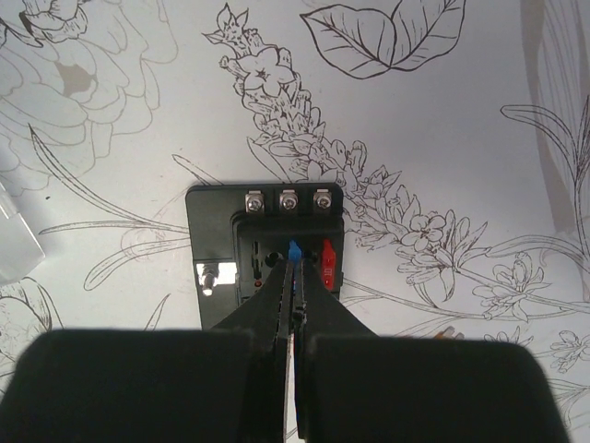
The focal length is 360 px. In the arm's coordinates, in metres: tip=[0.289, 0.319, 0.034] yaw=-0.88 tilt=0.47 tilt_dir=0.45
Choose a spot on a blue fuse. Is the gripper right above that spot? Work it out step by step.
Blue fuse: at (294, 251)
Going straight down, the gripper lands at: (281, 253)
Gap right in the picture ≈ 0.005 m
Gap up in the picture ≈ 0.003 m
Picture right, in the arm's axes = (cos(yaw), sin(yaw)) = (cos(-0.88), sin(-0.88)) = (0.637, -0.771)
Picture up, in the arm's axes = (-sin(yaw), cos(yaw)) = (0.771, 0.637)
Move = gap right · picture right + gap up · picture up = 0.005 · (0.637, -0.771) + 0.003 · (0.771, 0.637) = (0.005, -0.002) m
Target = tip + move = (0.289, 0.319) + (0.005, -0.002) = (0.294, 0.317) m
Length of the move = √(0.005² + (-0.002)²) = 0.005 m
Lined up (within 0.02 m)? 0.005 < 0.02, so yes
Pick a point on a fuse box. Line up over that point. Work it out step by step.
Fuse box: at (214, 242)
Going straight down, the gripper lands at: (281, 253)
Gap right in the picture ≈ -0.030 m
Gap up in the picture ≈ 0.001 m
Picture right, in the arm's axes = (cos(yaw), sin(yaw)) = (cos(-0.88), sin(-0.88)) = (0.637, -0.771)
Picture up, in the arm's axes = (-sin(yaw), cos(yaw)) = (0.771, 0.637)
Move = gap right · picture right + gap up · picture up = -0.030 · (0.637, -0.771) + 0.001 · (0.771, 0.637) = (-0.018, 0.024) m
Target = tip + move = (0.289, 0.319) + (-0.018, 0.024) = (0.271, 0.343) m
Length of the move = √((-0.018)² + 0.024²) = 0.030 m
Lined up to begin with (within 0.02 m)? 0.030 ≥ 0.02, so no
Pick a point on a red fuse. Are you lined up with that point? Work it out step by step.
Red fuse: at (328, 260)
Going straight down, the gripper lands at: (281, 253)
Gap right in the picture ≈ 0.020 m
Gap up in the picture ≈ -0.002 m
Picture right, in the arm's axes = (cos(yaw), sin(yaw)) = (cos(-0.88), sin(-0.88)) = (0.637, -0.771)
Picture up, in the arm's axes = (-sin(yaw), cos(yaw)) = (0.771, 0.637)
Move = gap right · picture right + gap up · picture up = 0.020 · (0.637, -0.771) + (-0.002) · (0.771, 0.637) = (0.011, -0.017) m
Target = tip + move = (0.289, 0.319) + (0.011, -0.017) = (0.300, 0.302) m
Length of the move = √(0.011² + (-0.017)²) = 0.02025 m
Lined up (within 0.02 m)? 0.02025 ≥ 0.02, so no
